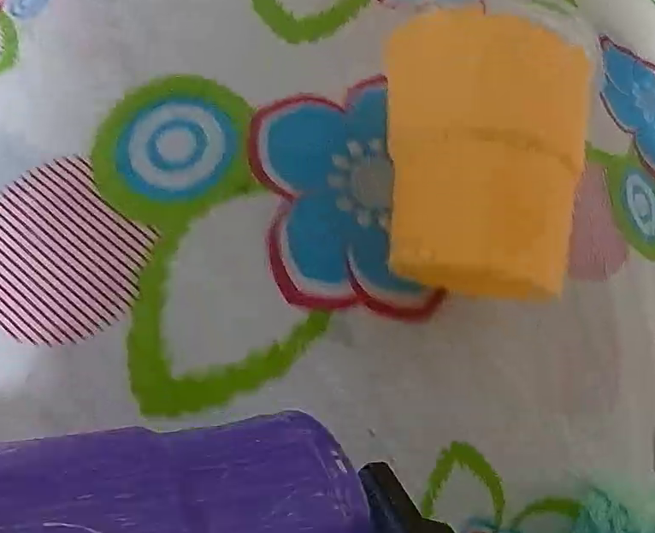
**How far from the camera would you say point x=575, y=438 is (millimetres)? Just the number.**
179

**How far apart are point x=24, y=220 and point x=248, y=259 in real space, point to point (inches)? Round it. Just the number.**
3

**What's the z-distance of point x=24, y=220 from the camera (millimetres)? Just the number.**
145

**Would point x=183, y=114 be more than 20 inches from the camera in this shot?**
no

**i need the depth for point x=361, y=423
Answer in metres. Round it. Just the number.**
0.16

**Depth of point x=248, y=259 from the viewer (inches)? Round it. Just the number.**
6

